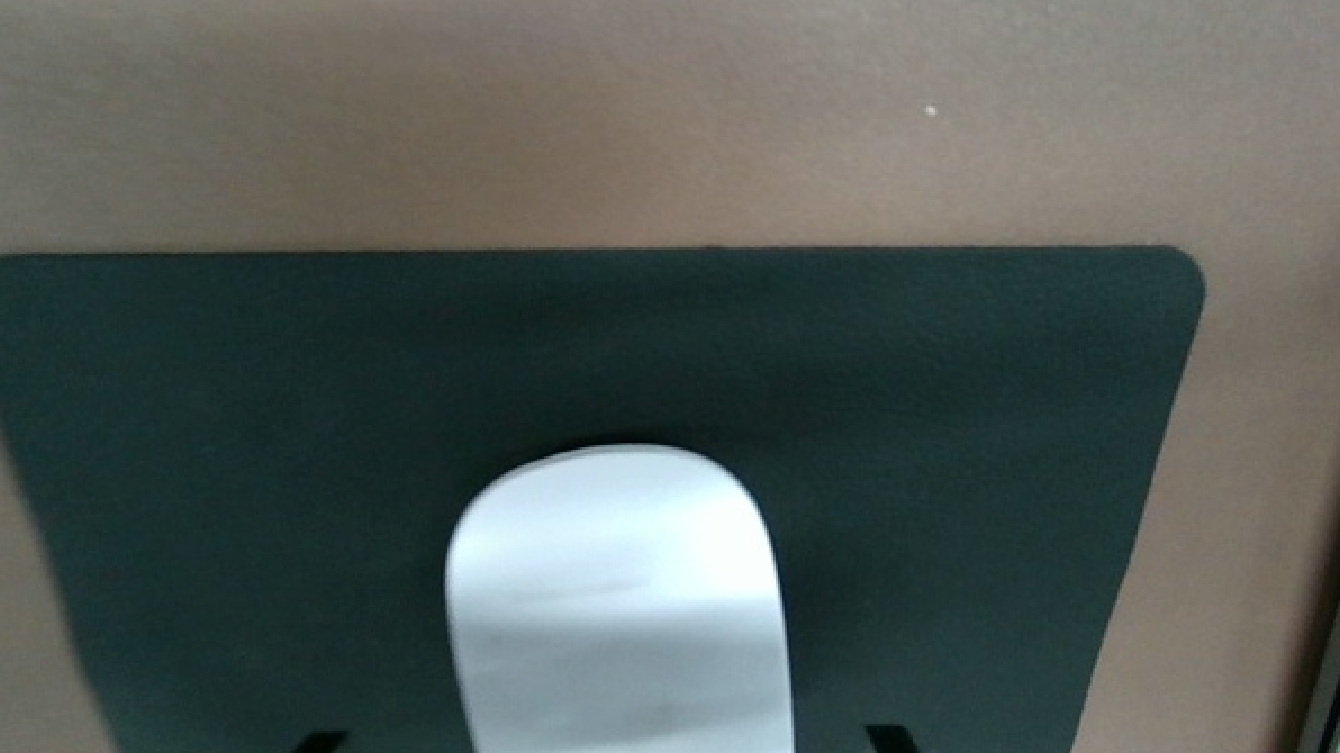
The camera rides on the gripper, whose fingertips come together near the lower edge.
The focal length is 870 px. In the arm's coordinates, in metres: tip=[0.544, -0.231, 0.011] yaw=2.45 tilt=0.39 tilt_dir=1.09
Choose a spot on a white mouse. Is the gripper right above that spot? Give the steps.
White mouse: at (619, 655)
Going straight down, the gripper lands at: (613, 745)
Gap right in the picture ≈ 0.003 m
Gap up in the picture ≈ 0.023 m
Picture right, in the arm's axes = (cos(yaw), sin(yaw)) = (cos(2.45), sin(2.45)) = (-0.770, 0.638)
Picture up, in the arm's axes = (-sin(yaw), cos(yaw)) = (-0.638, -0.770)
Move = gap right × picture right + gap up × picture up = 0.003 × (-0.770, 0.638) + 0.023 × (-0.638, -0.770) = (-0.017, -0.016) m
Goal = tip + move = (0.544, -0.231) + (-0.017, -0.016) = (0.527, -0.247) m
Length of the move = √((-0.017)² + (-0.016)²) = 0.023 m
Lined up (within 0.02 m)? 0.023 ≥ 0.02, so no
